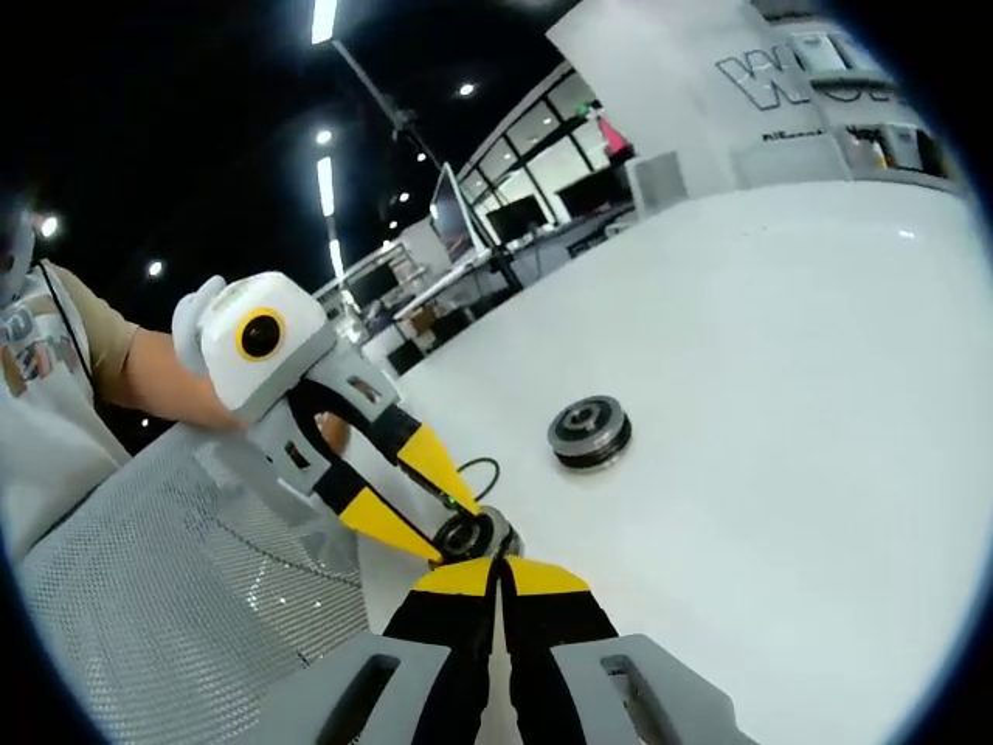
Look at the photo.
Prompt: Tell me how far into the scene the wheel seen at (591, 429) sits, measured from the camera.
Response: Around 15.8 centimetres.

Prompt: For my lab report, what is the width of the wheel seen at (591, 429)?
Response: Around 4.2 centimetres.

